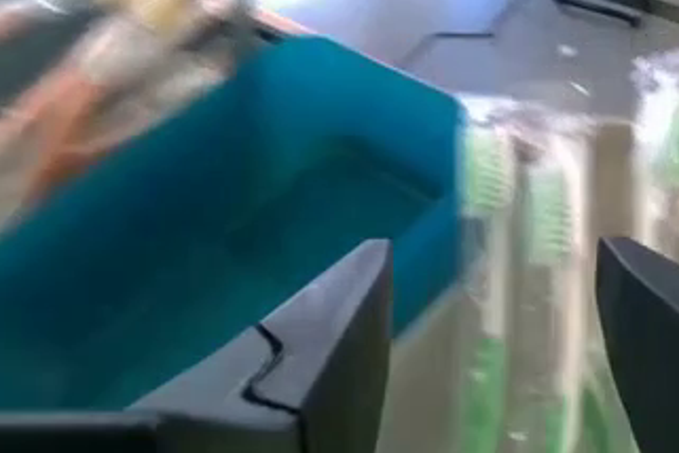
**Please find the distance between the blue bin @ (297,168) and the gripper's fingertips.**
24.0 centimetres

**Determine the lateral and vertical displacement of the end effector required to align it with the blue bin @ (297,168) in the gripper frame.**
8.1 centimetres left, then 7.3 centimetres down

